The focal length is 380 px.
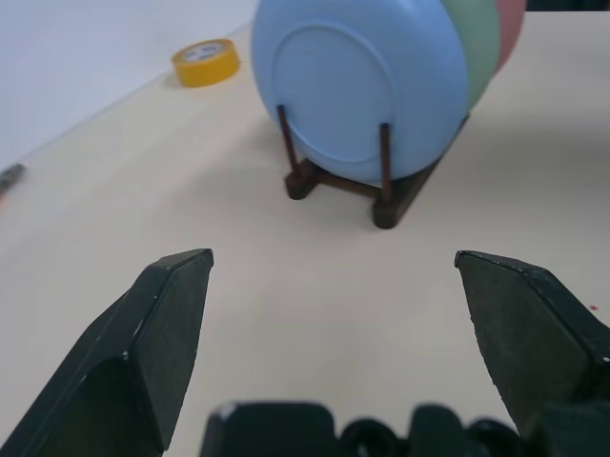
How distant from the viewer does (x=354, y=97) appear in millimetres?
254

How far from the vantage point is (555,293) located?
0.230 ft

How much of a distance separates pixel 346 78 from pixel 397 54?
0.038m

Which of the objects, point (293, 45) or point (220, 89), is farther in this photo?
point (220, 89)

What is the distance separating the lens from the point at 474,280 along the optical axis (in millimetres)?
96

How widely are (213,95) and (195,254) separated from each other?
1.632ft

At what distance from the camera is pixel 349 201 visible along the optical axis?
33.0 centimetres

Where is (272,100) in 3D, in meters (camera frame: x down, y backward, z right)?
(-0.102, -0.295, -0.026)

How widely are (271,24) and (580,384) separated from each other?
260mm

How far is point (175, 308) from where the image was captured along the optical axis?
7.5 centimetres

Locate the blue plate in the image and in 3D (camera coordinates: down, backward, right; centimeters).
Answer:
(362, 87), at (-9.4, -24.6, 3.8)

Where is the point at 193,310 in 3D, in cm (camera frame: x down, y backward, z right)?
(1.9, -8.6, -2.6)

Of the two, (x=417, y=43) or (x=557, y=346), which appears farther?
(x=417, y=43)

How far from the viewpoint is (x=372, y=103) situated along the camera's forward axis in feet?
0.822

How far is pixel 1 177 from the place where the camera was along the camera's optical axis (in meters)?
0.479

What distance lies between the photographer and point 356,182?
33.9cm

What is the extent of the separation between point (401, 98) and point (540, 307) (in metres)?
0.196

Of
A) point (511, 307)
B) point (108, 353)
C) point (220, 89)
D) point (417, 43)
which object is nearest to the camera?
point (108, 353)
